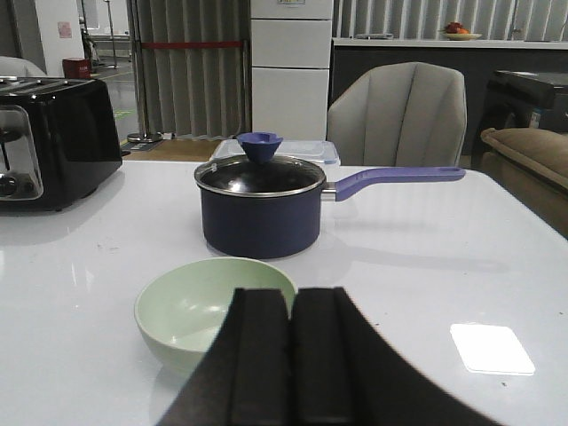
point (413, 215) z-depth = 69.4 cm
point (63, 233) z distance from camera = 60.4 cm
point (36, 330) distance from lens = 41.6 cm
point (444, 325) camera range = 43.6 cm
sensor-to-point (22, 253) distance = 55.2 cm
